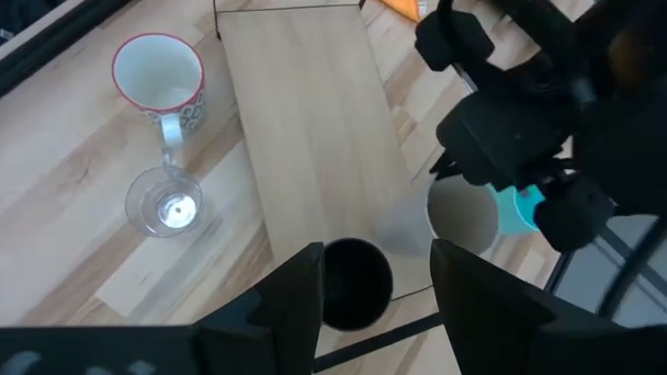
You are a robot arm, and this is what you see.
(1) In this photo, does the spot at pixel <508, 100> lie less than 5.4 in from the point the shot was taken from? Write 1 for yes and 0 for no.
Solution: 0
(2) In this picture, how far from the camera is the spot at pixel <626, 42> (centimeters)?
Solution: 14.4 cm
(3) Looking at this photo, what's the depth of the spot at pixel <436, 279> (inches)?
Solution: 3.9 in
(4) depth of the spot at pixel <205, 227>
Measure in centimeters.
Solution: 44.2 cm
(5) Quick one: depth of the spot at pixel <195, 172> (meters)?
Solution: 0.451 m
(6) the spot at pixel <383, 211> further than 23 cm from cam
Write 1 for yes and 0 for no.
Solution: 1
